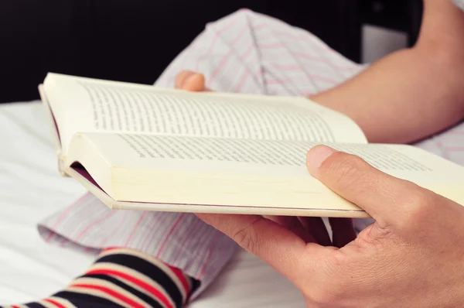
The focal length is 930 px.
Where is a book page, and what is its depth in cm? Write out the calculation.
Pixel: (192, 114)
Edge pixels: (49, 97), (362, 132)
Span in pixels = sqrt((362 - 49)^2 + (132 - 97)^2) = 315 px
Real span: about 20.5 cm
Distance from the camera = focal length * real span / span in pixels = 930 * 20.5 / 315 = 60.5 cm
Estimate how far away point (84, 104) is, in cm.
57.8
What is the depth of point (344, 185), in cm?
49.0
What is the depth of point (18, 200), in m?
0.772
